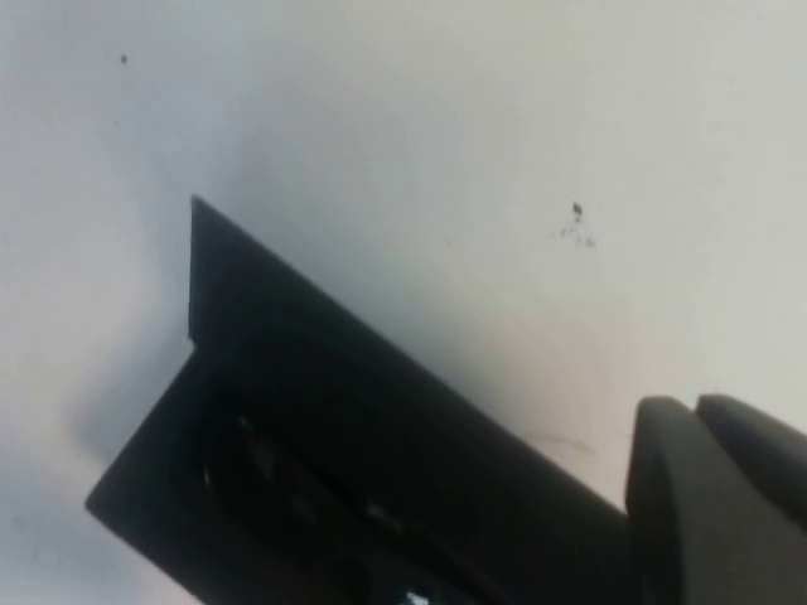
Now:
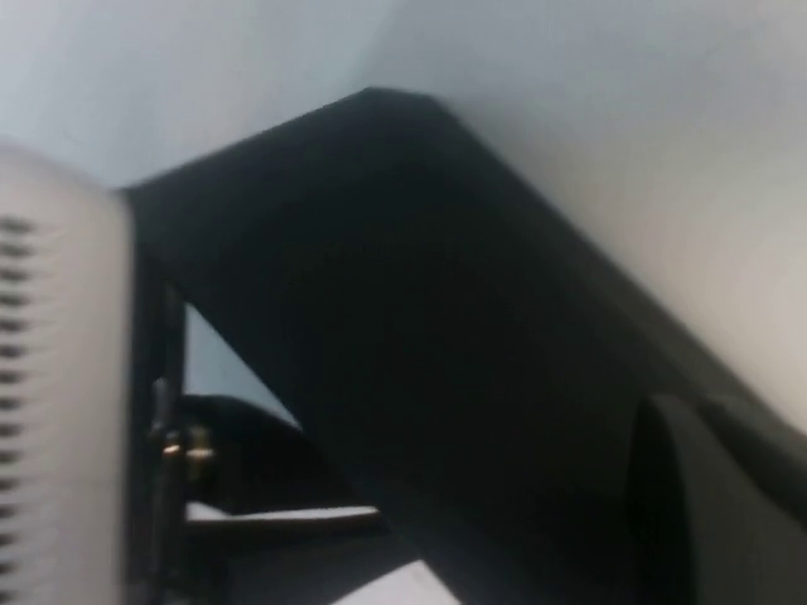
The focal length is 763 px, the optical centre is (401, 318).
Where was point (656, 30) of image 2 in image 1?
[364, 286]
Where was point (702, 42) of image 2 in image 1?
[391, 292]
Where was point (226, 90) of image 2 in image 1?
[66, 332]
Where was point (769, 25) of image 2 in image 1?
[426, 282]
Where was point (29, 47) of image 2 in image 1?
out of view
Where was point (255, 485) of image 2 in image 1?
out of view
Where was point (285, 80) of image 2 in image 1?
[115, 323]
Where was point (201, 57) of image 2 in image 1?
[45, 309]
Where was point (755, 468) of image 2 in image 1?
on the gripper
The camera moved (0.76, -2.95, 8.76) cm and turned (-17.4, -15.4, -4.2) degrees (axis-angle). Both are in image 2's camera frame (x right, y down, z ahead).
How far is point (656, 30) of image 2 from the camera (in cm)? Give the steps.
Same point in image 1: (364, 286)
Lens distortion: small
Without the rotation = (364, 286) rotated by (17.4, 15.4, 4.2) degrees = (590, 43)
Shift in x = 590 - 656 = -66 px
Pixels from centre = 590 - 401 = 189 px
Depth = (focal length * move right - pixels from centre * move ahead) / shift = (763 * 0.76 - 189 * 8.76) / (-66) = (579.88 - 1655.64) / (-66) = -1075.76 / (-66) = 16.3 cm
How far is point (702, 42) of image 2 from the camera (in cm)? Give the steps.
Same point in image 1: (391, 292)
Lens distortion: small
Without the rotation = (391, 292) rotated by (17.4, 15.4, 4.2) degrees = (619, 51)
Shift in x = 619 - 702 = -83 px
Pixels from centre = 619 - 401 = 218 px
Depth = (focal length * move right - pixels from centre * move ahead) / shift = (763 * 0.76 - 218 * 8.76) / (-83) = (579.88 - 1909.68) / (-83) = -1329.8 / (-83) = 16.0 cm
